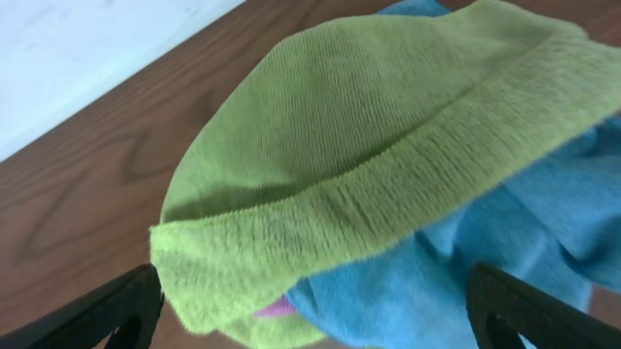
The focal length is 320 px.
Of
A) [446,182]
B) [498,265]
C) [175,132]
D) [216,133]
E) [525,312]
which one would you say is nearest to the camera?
[525,312]

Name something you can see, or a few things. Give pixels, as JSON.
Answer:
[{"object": "blue cloth", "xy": [485, 262]}]

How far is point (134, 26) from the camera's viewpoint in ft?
0.941

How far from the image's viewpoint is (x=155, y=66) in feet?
1.036

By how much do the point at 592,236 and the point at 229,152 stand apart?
19.6 centimetres

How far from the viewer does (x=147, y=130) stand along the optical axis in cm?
30.5

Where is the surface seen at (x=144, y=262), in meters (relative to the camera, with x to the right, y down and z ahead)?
(-0.148, 0.081, 0.283)

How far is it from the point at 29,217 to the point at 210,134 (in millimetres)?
268

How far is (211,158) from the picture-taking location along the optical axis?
18.8cm

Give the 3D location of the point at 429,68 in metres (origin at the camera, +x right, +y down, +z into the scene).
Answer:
(0.065, -0.056, 0.168)

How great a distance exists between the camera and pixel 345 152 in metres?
0.159

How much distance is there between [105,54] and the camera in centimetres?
29.9

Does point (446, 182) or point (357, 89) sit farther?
point (357, 89)

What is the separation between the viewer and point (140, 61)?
0.315 meters

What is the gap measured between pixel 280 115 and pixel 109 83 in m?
0.247

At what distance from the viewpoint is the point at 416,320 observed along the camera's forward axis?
6.67 inches

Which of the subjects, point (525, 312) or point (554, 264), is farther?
point (554, 264)

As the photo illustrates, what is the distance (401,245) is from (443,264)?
24mm
